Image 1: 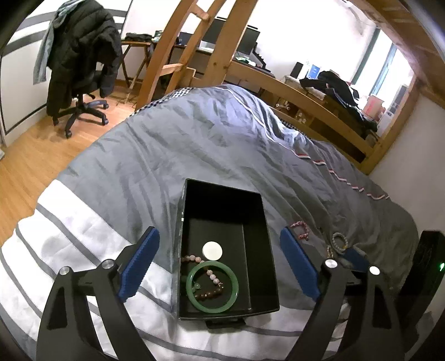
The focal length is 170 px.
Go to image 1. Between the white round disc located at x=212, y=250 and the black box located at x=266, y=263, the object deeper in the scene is the white round disc.
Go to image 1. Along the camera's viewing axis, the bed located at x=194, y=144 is 0.326 metres out.
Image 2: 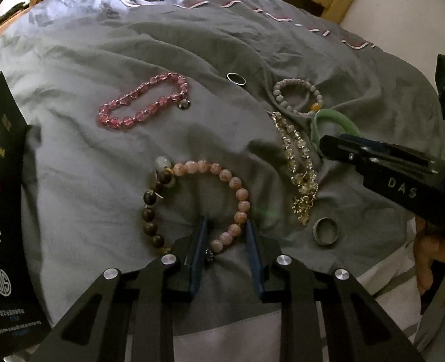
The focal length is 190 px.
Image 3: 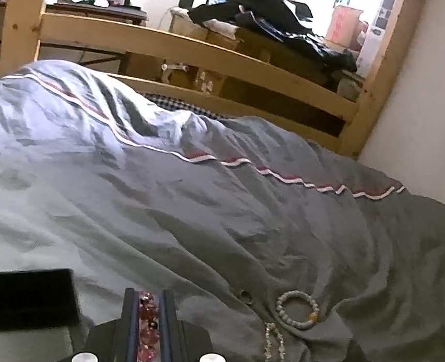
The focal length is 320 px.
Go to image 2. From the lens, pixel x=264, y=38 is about 0.212 metres away.
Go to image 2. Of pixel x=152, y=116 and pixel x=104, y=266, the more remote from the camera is pixel x=152, y=116.
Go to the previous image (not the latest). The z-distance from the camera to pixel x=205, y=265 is 0.095 metres.
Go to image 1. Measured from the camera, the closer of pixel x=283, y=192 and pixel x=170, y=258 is pixel x=170, y=258.
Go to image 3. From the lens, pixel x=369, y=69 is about 1.002 metres away.
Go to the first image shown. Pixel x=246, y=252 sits 0.259 metres from the camera.
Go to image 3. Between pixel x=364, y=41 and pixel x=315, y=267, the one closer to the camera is pixel x=315, y=267.
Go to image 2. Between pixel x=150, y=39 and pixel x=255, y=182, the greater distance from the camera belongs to pixel x=150, y=39.
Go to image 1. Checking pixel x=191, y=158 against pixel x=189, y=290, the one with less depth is pixel x=189, y=290.
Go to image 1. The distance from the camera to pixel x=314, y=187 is 0.437 metres.
